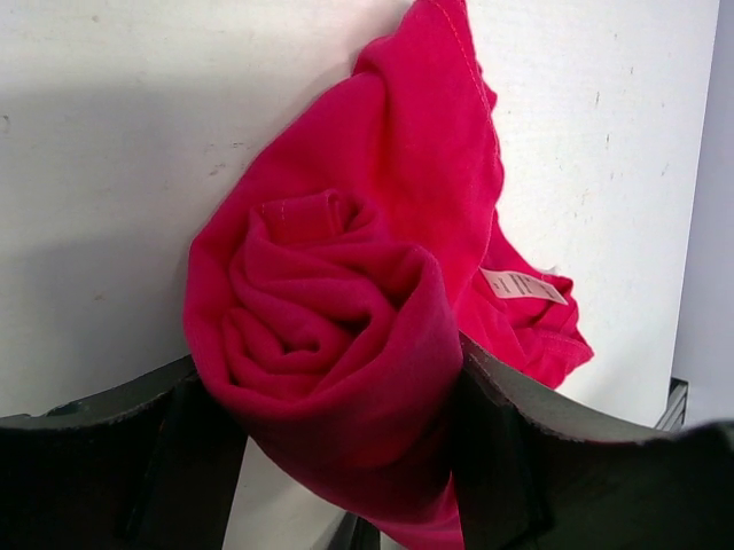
Prompt: between the surface at (632, 417) and the small white label seen at (521, 284) which is further from camera
Response: The surface at (632, 417).

Prompt: Checking: how far is the surface at (673, 490) from my camera right now?
Response: 39mm.

Prompt: Depth estimate for the surface at (404, 351), please.
Response: 100mm.

Prompt: How far apart are the small white label seen at (521, 284) and the surface at (48, 353) in real space, point to point?
Response: 207mm.

